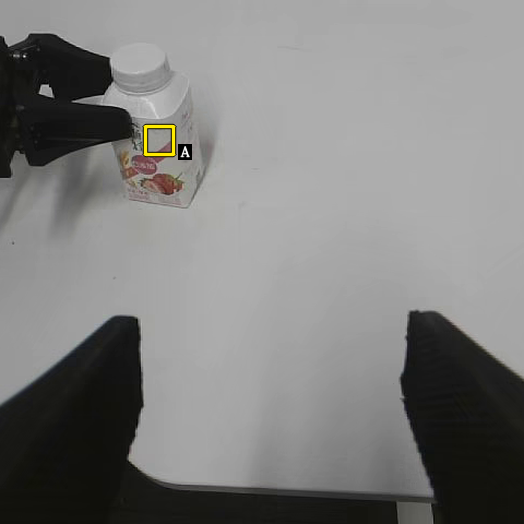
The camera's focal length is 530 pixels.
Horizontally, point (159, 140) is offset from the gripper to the left.
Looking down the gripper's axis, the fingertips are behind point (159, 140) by 11.1 inches.
